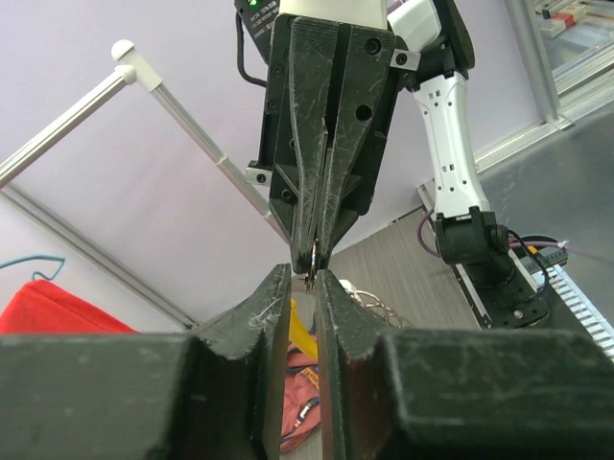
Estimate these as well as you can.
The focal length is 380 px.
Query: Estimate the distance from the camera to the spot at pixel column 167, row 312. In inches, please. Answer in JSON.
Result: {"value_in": 40.2}
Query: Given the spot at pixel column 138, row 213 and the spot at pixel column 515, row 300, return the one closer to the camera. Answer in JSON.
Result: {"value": "spot at pixel column 515, row 300"}
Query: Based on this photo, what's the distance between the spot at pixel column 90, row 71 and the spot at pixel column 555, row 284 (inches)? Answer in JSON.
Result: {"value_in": 32.7}
